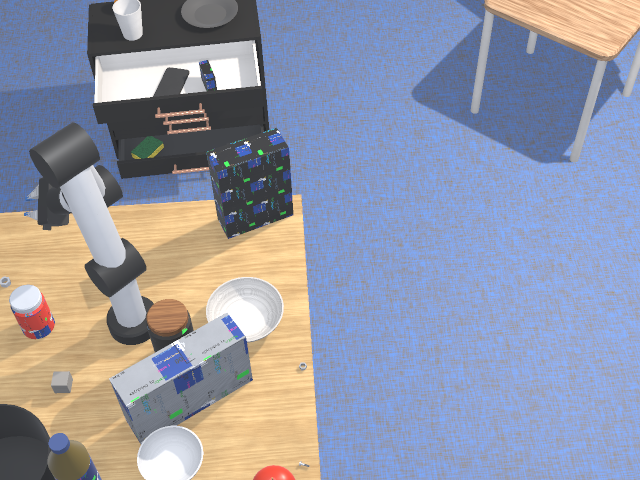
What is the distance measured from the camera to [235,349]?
1604 millimetres

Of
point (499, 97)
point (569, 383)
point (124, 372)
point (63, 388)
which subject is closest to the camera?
point (124, 372)

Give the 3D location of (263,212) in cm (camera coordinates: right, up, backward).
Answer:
(-11.6, 5.7, -190.6)

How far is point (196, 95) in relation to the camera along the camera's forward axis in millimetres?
2621

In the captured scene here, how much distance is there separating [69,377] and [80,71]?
1.893m

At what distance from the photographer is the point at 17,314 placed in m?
1.714

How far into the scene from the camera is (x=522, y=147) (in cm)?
306.8

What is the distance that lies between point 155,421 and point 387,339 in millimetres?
1123

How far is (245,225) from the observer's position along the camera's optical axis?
191.2 centimetres

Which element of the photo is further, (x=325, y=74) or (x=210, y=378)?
(x=325, y=74)

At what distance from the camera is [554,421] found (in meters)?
2.459

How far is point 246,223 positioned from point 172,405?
45.4 cm

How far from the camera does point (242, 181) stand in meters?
1.807

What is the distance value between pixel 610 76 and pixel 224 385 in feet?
7.118

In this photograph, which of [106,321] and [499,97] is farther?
[499,97]

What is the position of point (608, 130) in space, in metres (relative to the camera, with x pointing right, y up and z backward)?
(0.970, 0.368, -3.108)

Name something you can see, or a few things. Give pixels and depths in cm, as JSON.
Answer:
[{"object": "bowl", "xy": [170, 454], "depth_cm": 162.6}]

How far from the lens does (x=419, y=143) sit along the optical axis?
308.8 cm
